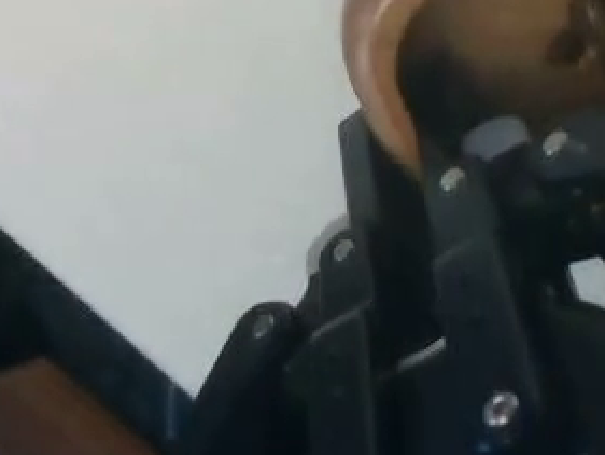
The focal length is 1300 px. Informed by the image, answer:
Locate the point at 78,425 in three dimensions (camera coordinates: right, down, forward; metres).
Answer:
(-0.162, 0.143, 0.935)

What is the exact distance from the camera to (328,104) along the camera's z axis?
48.9cm

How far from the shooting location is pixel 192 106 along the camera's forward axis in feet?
1.743

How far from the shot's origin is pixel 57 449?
0.988m

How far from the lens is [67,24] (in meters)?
0.531

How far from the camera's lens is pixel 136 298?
673 mm

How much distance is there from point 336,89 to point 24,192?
22.5cm

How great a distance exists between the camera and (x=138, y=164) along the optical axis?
0.580 m

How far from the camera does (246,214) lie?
569 millimetres

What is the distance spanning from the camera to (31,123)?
1.963 ft

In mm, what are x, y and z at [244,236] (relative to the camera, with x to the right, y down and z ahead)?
(-26, 4, 582)

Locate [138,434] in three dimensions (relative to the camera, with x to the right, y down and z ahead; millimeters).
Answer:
(-117, 147, 921)

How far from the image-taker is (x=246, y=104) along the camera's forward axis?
513 millimetres
